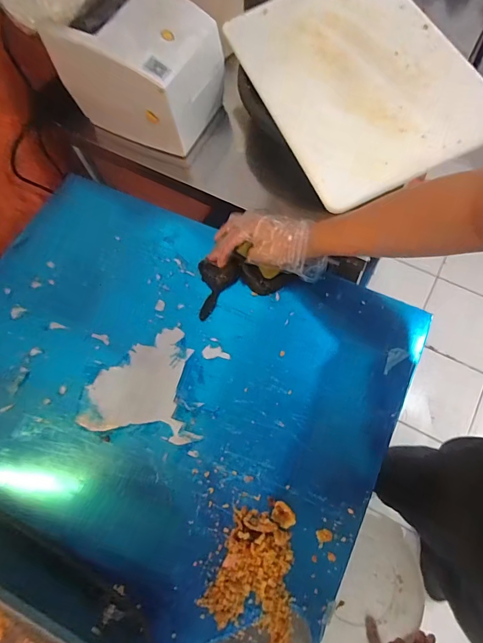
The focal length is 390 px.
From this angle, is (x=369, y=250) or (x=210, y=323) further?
(x=210, y=323)

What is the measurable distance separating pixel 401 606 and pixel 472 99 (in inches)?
28.64

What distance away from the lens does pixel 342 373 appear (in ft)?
1.766

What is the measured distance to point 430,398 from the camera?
4.482 ft

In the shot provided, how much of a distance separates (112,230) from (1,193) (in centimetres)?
29.6

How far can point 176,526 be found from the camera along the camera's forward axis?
492 millimetres

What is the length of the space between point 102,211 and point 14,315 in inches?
8.46

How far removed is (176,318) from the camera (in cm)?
59.8

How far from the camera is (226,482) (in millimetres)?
502

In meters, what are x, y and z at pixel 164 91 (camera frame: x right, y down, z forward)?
(-0.109, -0.337, 0.591)

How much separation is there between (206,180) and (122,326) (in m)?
0.362

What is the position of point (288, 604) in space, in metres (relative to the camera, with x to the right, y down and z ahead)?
(0.057, 0.330, 0.441)

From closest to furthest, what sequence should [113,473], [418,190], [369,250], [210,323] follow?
1. [418,190]
2. [369,250]
3. [113,473]
4. [210,323]

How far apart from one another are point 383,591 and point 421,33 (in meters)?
0.855

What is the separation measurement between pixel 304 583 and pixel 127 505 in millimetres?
239

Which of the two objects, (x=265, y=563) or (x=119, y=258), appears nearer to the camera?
(x=265, y=563)

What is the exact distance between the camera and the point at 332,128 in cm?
58.4

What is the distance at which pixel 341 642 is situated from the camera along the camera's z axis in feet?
1.642

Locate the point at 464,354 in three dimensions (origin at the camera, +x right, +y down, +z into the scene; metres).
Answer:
(0.850, 0.126, 1.379)

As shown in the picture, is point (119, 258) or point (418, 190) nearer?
point (418, 190)

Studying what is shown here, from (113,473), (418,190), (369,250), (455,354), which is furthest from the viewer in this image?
(455,354)

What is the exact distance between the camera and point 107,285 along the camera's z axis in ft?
2.095

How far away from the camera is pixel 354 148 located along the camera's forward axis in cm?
56.4
